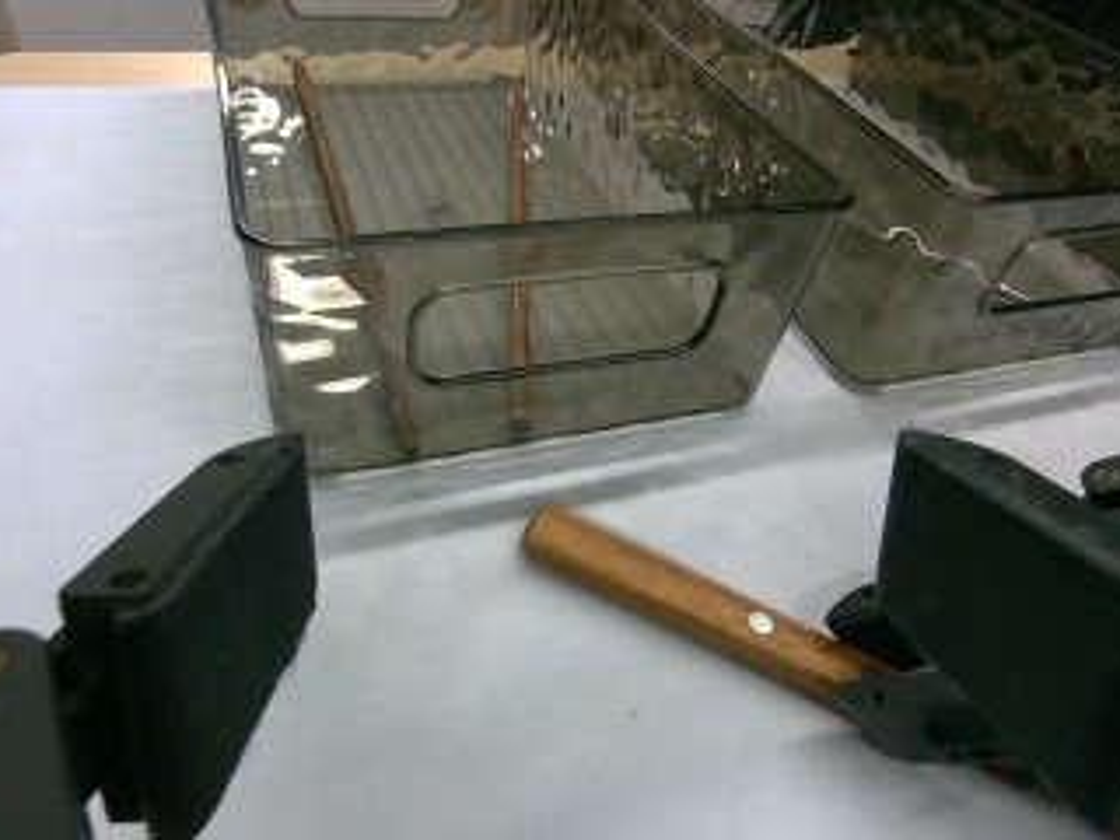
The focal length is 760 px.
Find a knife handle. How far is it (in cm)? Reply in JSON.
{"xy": [586, 551], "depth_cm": 19.2}
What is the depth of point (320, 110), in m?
0.358
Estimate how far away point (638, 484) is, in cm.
22.3
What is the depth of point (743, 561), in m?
0.208
